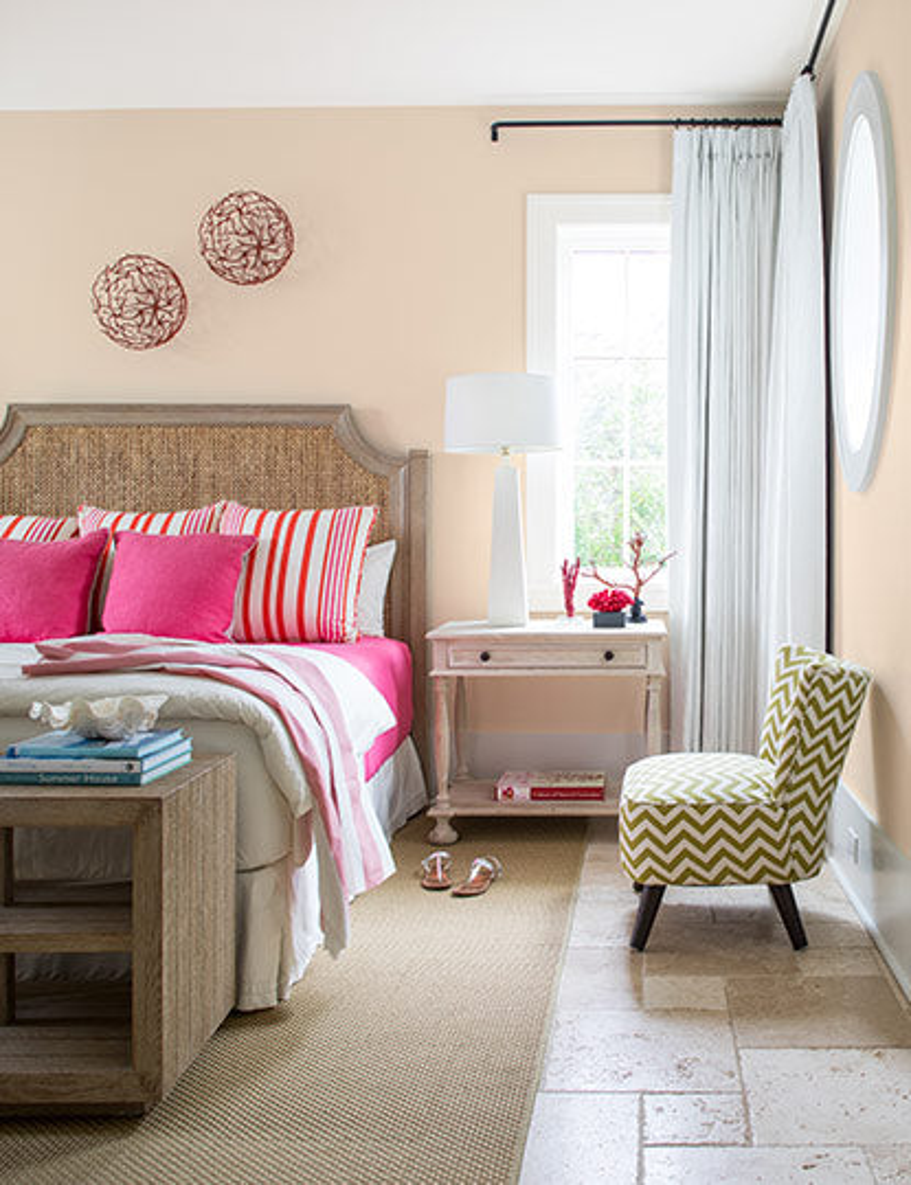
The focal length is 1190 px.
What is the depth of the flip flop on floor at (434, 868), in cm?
338.3
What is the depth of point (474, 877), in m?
3.348
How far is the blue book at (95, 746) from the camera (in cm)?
209.7
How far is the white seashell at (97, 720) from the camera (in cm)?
214.1
